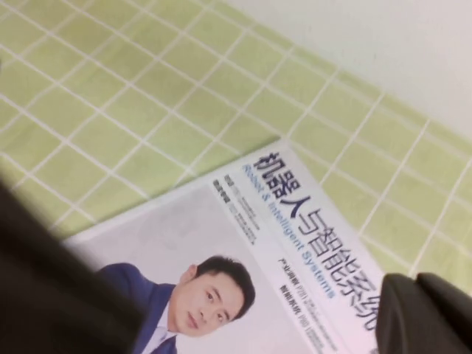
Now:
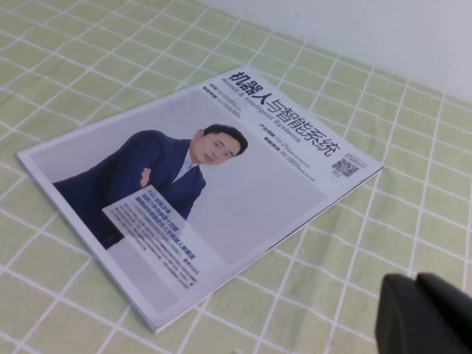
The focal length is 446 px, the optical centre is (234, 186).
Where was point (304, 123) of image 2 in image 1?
[348, 260]
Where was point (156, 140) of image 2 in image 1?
[127, 283]
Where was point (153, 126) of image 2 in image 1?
[130, 255]
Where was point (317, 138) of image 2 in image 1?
[361, 292]
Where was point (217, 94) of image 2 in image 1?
[231, 194]
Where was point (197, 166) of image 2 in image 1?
[173, 337]
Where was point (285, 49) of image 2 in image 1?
[348, 106]
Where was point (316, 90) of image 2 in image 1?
[380, 190]
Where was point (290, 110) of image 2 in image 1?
[331, 231]
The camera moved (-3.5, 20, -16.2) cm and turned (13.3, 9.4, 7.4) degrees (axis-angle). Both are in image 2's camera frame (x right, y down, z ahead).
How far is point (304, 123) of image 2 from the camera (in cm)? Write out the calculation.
In image 1: (348, 260)
Lens distortion: small
Corrected for the turn = (348, 260) rotated by (-13.3, -9.4, -7.4) degrees = (293, 357)
Disparity in y = 357 - 123 = 234 px
Pixels from centre = 357 - 186 = 171 px
Depth = (focal length × move down - pixels from centre × move ahead) / disparity = (446 × 20 - 171 × (-16.2)) / 234 = (8920 - (-2770.2)) / 234 = 11690.2 / 234 = 50.0 cm
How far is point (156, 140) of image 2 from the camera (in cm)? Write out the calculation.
In image 1: (127, 283)
Lens distortion: small
Corrected for the turn = (127, 283) rotated by (-13.3, -9.4, -7.4) degrees = (55, 429)
Disparity in y = 429 - 140 = 289 px
Pixels from centre = 429 - 186 = 243 px
Depth = (focal length × move down - pixels from centre × move ahead) / disparity = (446 × 20 - 243 × (-16.2)) / 289 = (8920 - (-3936.6)) / 289 = 12856.6 / 289 = 44.5 cm
